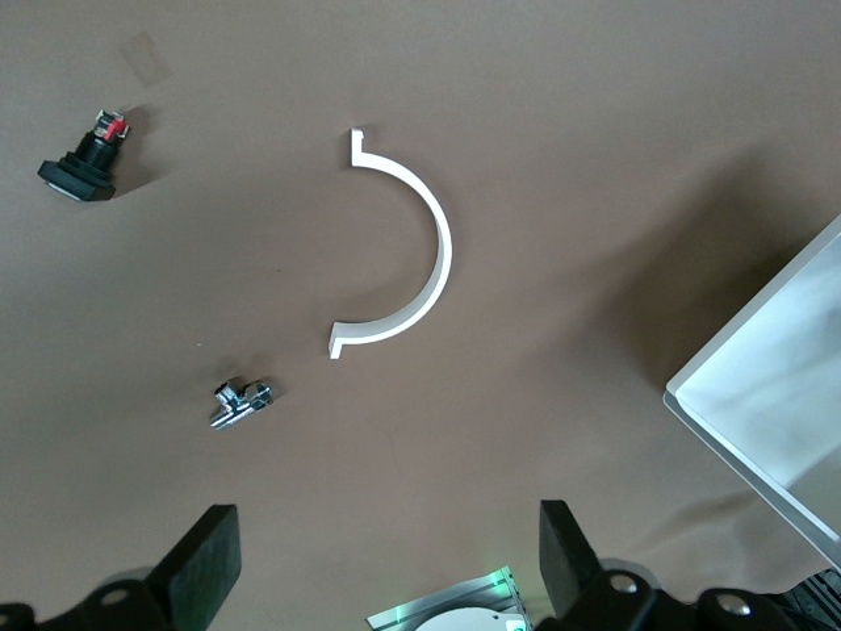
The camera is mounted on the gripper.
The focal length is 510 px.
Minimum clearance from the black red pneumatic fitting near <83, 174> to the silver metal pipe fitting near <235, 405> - 17.9 centimeters
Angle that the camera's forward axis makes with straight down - 27°
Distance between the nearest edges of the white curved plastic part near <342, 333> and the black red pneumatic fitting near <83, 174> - 15.4 centimeters
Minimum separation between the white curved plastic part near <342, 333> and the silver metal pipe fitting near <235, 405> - 6.9 centimeters
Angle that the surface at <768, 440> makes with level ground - 89°
